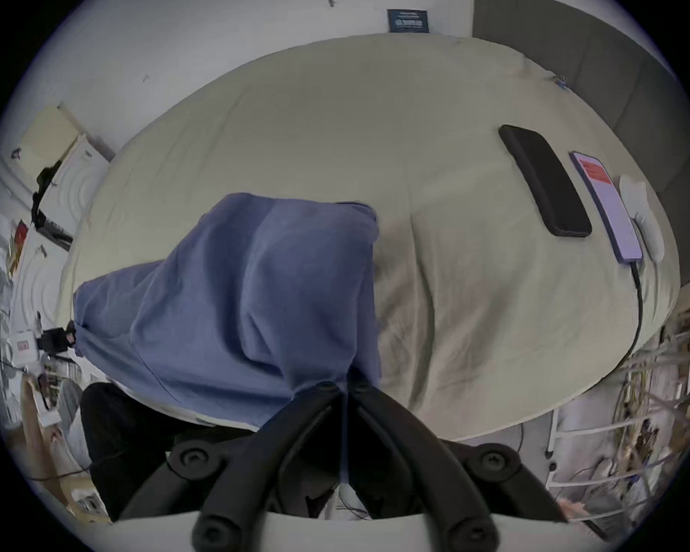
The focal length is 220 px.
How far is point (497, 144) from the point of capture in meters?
0.169

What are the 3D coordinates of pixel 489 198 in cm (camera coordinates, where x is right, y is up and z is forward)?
(12.4, 6.7, 15.1)

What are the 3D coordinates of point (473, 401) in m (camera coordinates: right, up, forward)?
(0.083, -0.082, 0.108)

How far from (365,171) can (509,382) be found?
8.00 inches

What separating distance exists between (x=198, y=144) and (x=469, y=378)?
0.468m

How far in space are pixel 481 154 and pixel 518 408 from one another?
0.230m

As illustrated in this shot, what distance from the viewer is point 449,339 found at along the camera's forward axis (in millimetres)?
124

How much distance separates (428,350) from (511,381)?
0.069 m

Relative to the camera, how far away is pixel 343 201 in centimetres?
17.0

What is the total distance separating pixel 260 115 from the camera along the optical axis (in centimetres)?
25.4

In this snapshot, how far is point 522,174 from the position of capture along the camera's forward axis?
154mm

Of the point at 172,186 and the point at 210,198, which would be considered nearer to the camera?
the point at 210,198

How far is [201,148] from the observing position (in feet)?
0.855

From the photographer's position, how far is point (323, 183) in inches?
7.11

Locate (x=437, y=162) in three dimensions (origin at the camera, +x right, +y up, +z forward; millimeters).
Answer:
(85, 105, 170)

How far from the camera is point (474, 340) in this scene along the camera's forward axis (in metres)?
0.120

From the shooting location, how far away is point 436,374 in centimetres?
11.8

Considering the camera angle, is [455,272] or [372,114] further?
[372,114]

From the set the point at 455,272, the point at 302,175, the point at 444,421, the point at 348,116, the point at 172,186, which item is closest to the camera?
the point at 444,421

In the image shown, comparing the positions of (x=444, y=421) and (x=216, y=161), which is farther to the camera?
(x=216, y=161)

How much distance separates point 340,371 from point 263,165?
21.7cm

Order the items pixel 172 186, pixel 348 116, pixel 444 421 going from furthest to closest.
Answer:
pixel 172 186, pixel 348 116, pixel 444 421

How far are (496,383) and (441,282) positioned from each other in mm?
81
